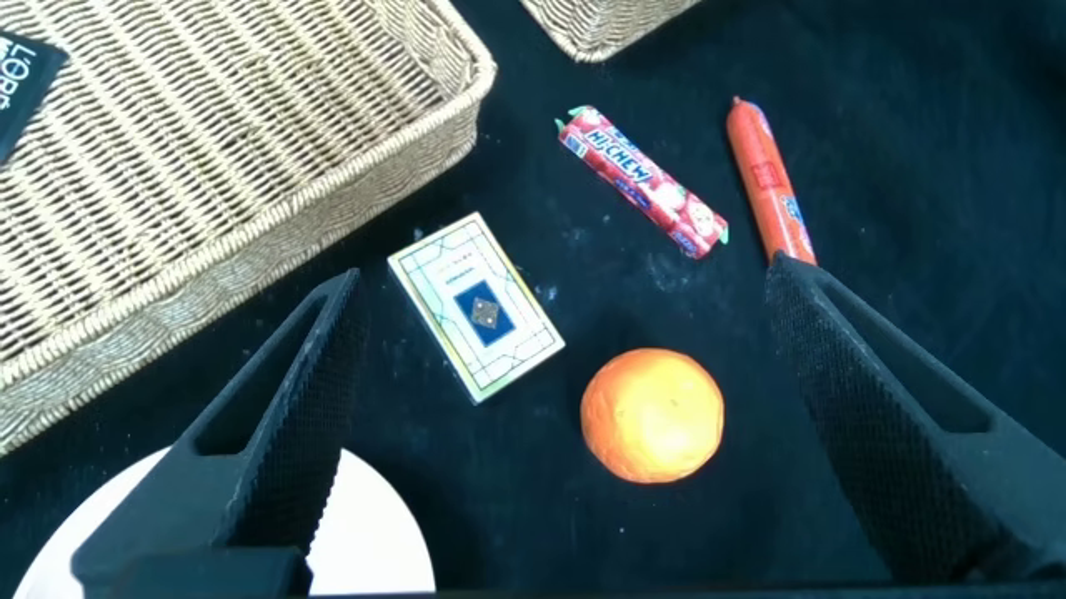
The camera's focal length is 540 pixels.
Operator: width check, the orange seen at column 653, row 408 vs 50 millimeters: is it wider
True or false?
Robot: true
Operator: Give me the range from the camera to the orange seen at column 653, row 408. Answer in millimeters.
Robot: 255
